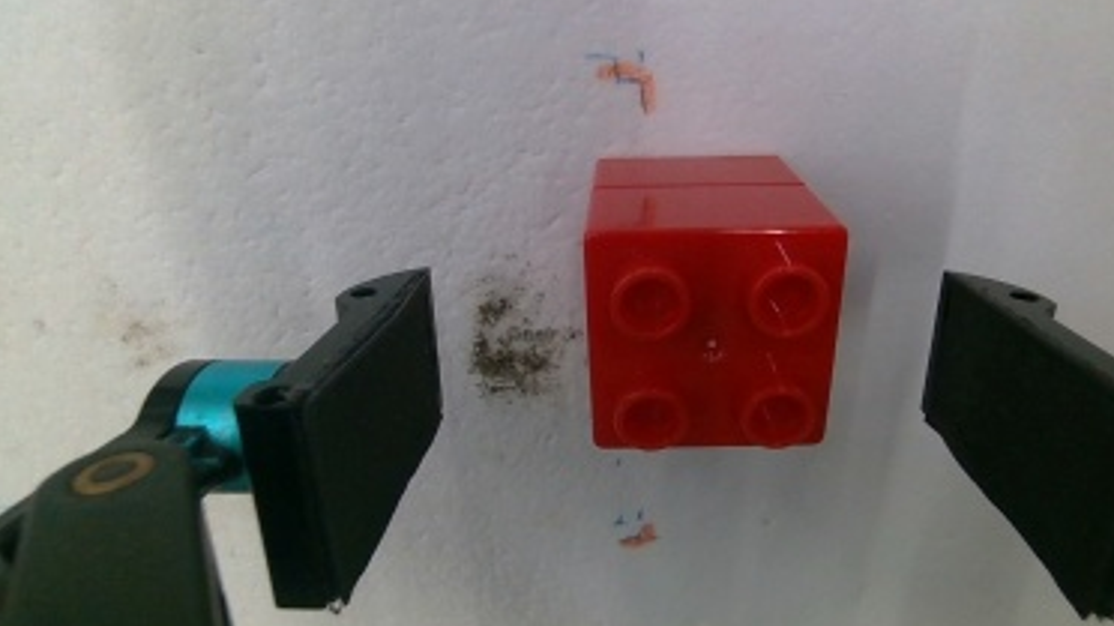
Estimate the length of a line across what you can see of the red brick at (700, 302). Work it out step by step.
Physical size ≈ 2.9 cm
Edge pixels: (588, 302), (839, 302)
Apparent size = 839 - 588 = 251 px
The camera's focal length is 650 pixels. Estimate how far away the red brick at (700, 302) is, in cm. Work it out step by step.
Depth = focal length * physical size / apparent size = 650 * 2.9 / 251 = 7.5 cm
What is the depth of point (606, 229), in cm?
7.4
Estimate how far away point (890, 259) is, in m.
0.118
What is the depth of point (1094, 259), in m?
0.118
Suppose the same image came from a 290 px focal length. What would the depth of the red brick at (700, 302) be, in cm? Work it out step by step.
Depth = focal length * physical size / apparent size = 290 * 2.9 / 251 = 3.4 cm
